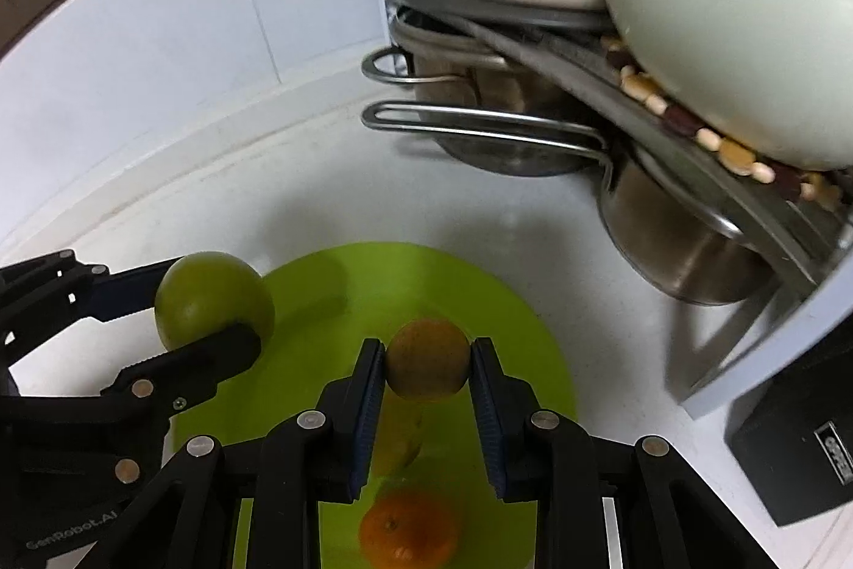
**Question:** Compared with 10 millimetres, is the brown fruit at [426, 360] narrower?
**Answer:** no

**Question:** The plate at [337, 297] won't move. To reach it, does the small orange fruit at [409, 533] go up or down in the image?
**Answer:** up

**Question:** When the small orange fruit at [409, 533] is the comparison point, does the plate at [337, 297] sit farther from the camera or closer to it?
**Answer:** farther

**Question:** If the robot picked up the plate at [337, 297] and set it down at the brown fruit at [426, 360], would the object move farther from the camera or closer to the camera?
**Answer:** closer

**Question:** If someone slid the brown fruit at [426, 360] over to the small orange fruit at [409, 533], would it travel up or down in the frame?
**Answer:** down

